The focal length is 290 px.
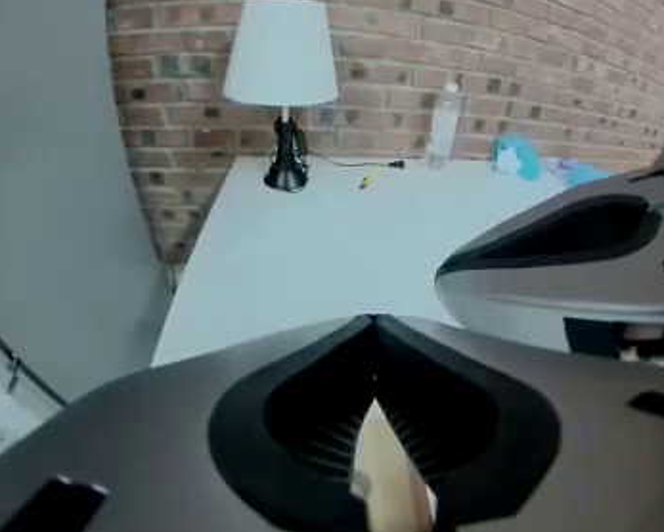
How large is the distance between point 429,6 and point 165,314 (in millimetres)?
1147

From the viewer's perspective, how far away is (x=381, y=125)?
0.67m

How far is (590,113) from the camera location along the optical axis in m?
0.66

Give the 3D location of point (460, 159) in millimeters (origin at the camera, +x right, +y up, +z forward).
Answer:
(379, 298, 756)

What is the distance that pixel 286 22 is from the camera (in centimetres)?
34.7

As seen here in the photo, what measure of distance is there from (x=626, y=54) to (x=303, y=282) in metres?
1.22

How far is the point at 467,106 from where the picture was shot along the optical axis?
0.64 metres

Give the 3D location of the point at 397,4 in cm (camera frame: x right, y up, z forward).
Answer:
(13.3, 56.0, 44.7)

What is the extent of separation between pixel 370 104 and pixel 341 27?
19.9 cm

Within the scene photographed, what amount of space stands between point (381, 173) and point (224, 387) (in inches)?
26.27

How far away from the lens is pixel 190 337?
0.35 meters

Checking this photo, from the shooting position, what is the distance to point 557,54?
20.38 inches

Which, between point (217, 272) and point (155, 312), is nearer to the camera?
point (217, 272)

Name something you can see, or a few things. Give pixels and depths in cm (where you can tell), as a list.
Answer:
- clear water bottle (444, 125)
- white lamp (282, 81): 39.1 cm
- small yellow pen (364, 182): 62.2 cm

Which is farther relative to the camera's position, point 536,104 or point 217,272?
point 536,104

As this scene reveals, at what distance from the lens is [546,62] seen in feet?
1.76

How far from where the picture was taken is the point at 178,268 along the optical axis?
0.95 m

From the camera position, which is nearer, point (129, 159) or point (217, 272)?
point (217, 272)
